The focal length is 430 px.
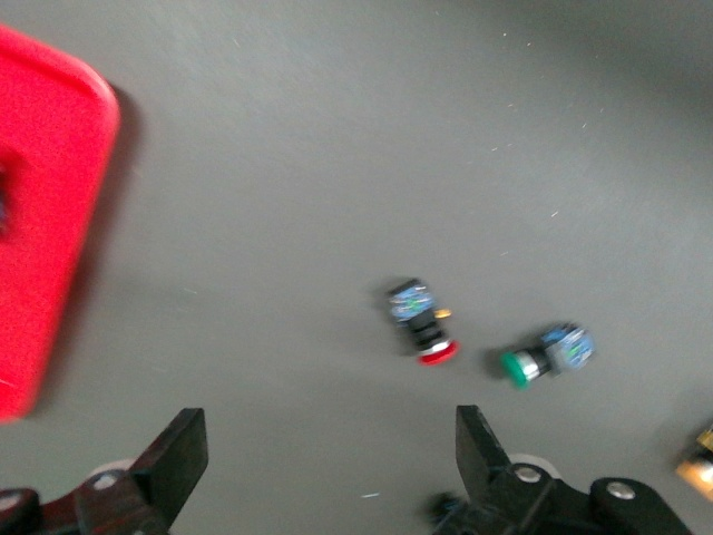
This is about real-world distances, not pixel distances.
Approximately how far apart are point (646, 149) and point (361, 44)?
0.910 ft

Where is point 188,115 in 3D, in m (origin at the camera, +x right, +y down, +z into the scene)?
(-0.149, -0.137, 0.375)

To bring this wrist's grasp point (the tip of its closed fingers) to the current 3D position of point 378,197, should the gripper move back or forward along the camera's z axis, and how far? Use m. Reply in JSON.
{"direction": "forward", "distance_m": 0.231}

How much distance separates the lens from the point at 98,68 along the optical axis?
36.4 centimetres

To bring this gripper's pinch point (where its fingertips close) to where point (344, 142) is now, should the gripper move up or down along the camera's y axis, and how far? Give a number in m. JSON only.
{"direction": "up", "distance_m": 0.178}

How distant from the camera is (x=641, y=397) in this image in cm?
44.6

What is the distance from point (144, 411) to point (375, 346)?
24.0 centimetres

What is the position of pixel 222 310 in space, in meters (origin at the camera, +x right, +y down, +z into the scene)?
(-0.131, 0.036, 0.411)

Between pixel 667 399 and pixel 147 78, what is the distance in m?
0.592

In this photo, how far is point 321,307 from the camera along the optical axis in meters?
0.414

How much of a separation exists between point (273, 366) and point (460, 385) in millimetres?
188

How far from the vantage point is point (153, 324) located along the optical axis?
41.0 cm

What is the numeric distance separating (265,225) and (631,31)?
0.365 m

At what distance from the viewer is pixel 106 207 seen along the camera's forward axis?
0.387 m

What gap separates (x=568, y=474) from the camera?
461mm

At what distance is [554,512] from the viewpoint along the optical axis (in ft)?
0.321

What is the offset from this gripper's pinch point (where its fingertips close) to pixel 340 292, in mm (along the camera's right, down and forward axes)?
(-8, -43, 247)

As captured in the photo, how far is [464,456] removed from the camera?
0.459ft

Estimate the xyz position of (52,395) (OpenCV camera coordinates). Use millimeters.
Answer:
(-301, 120, 420)

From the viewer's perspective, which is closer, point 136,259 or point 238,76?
point 238,76

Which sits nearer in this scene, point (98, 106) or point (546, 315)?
point (98, 106)

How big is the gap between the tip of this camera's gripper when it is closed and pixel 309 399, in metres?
0.279

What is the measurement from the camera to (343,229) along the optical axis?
400 millimetres

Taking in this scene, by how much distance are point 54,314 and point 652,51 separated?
59.3 cm

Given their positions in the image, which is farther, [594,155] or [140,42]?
[594,155]
